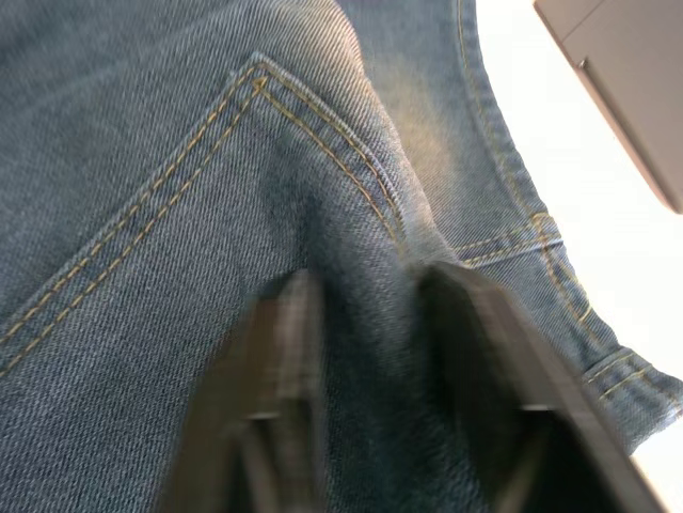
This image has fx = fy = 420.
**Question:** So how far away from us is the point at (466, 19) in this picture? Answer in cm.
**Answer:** It's 16.6 centimetres away.

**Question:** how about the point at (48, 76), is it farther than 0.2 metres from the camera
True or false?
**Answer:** false

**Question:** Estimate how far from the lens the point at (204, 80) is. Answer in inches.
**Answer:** Depth: 3.9 inches.

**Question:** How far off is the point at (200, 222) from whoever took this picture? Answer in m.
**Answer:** It's about 0.095 metres away.

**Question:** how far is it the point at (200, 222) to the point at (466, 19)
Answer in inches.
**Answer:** It comes to 5.5 inches.

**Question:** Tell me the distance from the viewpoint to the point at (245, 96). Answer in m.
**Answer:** Maybe 0.100 metres.

